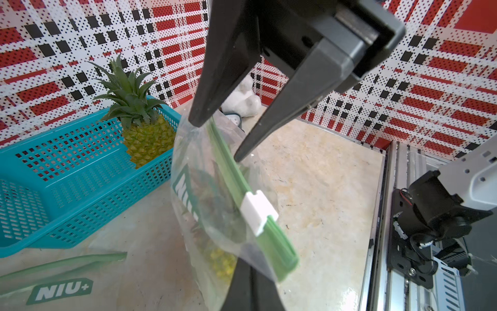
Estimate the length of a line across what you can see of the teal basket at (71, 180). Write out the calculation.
True size ~ 25.2 cm
Edges: (56, 127), (96, 230)
Size in pixels = sqrt((96 - 56)**2 + (230 - 127)**2) = 110 px
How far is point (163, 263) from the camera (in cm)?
33.0
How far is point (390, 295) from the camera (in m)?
0.307
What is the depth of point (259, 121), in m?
0.107
